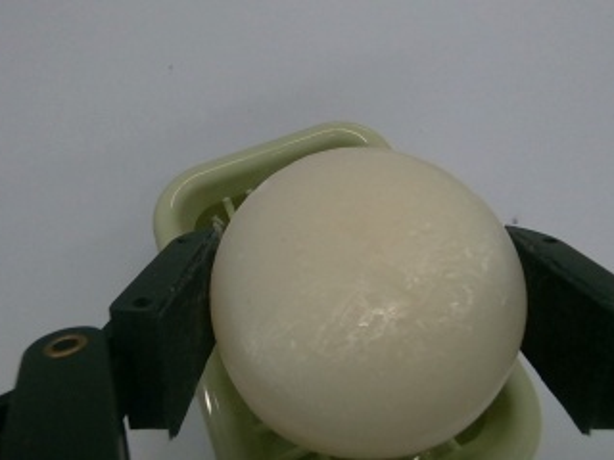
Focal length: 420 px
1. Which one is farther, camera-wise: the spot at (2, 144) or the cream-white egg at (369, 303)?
I think the spot at (2, 144).
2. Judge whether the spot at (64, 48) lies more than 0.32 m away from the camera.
nope
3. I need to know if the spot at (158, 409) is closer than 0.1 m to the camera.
yep
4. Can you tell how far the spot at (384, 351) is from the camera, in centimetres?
The camera is 6.9 cm from the spot at (384, 351).
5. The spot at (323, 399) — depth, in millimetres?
Depth: 68 mm.
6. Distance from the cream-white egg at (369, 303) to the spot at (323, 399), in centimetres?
About 1.8 cm.
